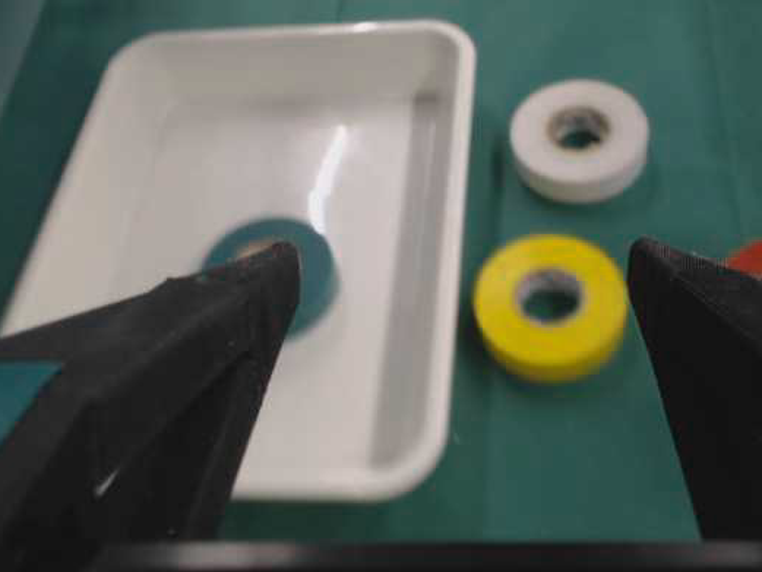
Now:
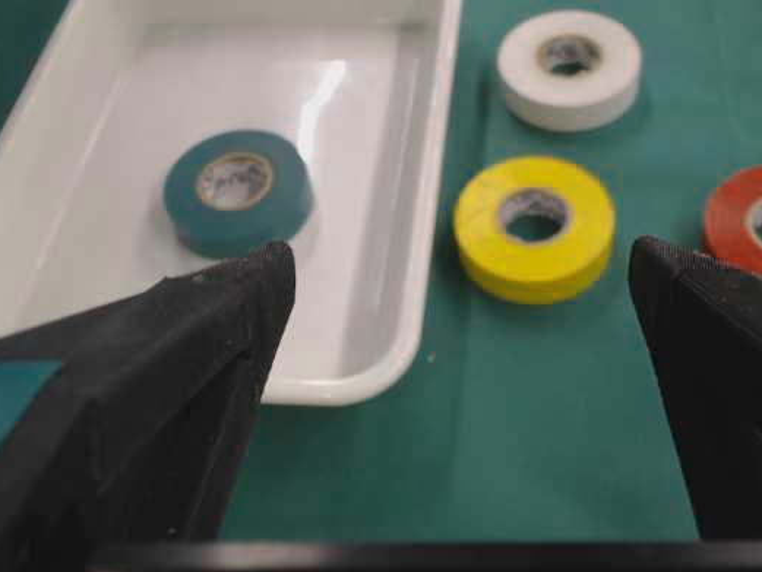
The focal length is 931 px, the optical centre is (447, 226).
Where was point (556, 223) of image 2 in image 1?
[571, 302]
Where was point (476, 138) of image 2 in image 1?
[491, 213]
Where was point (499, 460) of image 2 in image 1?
[525, 540]
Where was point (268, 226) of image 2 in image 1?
[297, 313]
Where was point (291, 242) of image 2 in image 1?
[319, 324]
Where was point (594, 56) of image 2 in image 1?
[603, 127]
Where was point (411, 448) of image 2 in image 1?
[441, 530]
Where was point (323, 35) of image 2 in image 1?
[341, 111]
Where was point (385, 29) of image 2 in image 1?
[400, 103]
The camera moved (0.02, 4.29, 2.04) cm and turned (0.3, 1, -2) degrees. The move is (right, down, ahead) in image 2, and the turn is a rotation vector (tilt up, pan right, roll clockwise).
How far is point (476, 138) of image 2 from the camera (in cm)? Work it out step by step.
Match in image 1: (491, 213)
Lens distortion: small
Corrected for the turn = (491, 213) rotated by (-0.3, -1, 2) degrees = (475, 219)
Shift in y = 219 − 138 = 81 px
Pixels from centre = 219 − 226 = -7 px
Depth = (focal length × move down − pixels from centre × move ahead) / shift = (931 × 4.29 − (-7) × 2.04) / 81 = (3993.99 − (-14.28)) / 81 = 4008.27 / 81 = 49.5 cm
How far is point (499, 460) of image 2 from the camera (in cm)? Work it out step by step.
Match in image 1: (525, 540)
Lens distortion: small
Corrected for the turn = (525, 540) rotated by (-0.3, -1, 2) degrees = (498, 547)
Shift in y = 547 − 460 = 87 px
Pixels from centre = 547 − 226 = 321 px
Depth = (focal length × move down − pixels from centre × move ahead) / shift = (931 × 4.29 − 321 × 2.04) / 87 = (3993.99 − 654.84) / 87 = 3339.15 / 87 = 38.4 cm
